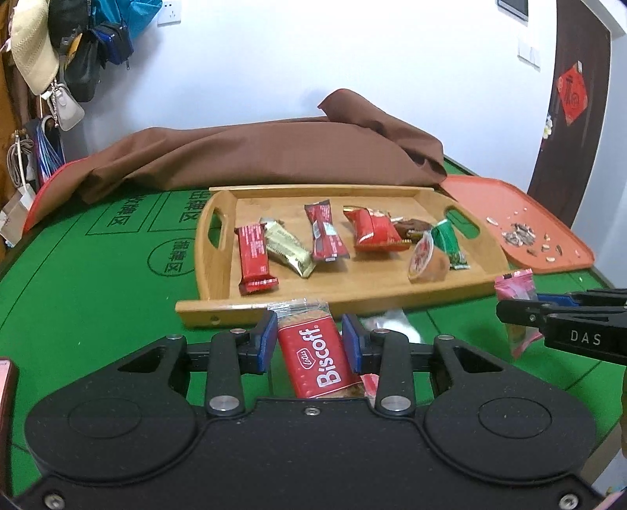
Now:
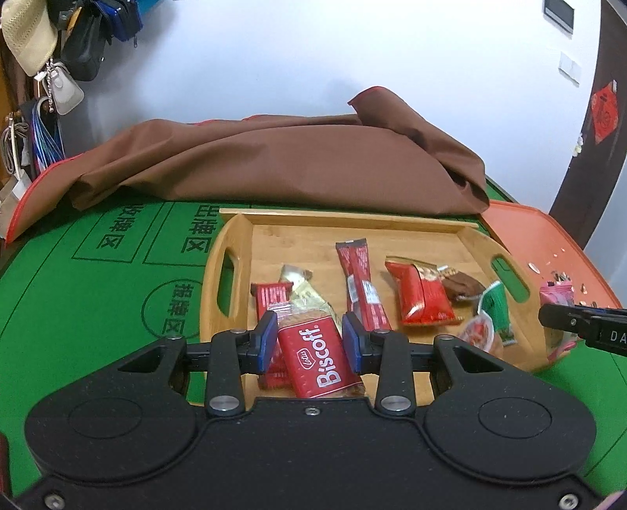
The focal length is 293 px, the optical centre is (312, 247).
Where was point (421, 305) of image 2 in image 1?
[371, 233]
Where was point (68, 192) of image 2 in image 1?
[79, 187]
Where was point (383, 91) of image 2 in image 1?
[347, 93]
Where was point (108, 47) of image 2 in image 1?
[102, 71]
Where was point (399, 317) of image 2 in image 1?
[355, 247]
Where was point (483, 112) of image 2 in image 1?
[448, 104]
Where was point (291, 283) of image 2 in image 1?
[265, 223]
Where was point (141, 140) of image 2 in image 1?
[141, 143]
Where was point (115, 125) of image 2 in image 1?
[110, 143]
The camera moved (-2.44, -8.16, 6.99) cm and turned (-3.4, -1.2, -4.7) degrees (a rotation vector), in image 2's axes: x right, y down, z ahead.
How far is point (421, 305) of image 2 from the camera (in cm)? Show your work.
In image 1: (371, 233)
Lens distortion: too large to triangulate
Depth by eye ~ 24.7 cm
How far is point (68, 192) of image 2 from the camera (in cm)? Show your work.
In image 1: (79, 187)
Lens distortion: too large to triangulate
Depth by eye ~ 31.8 cm
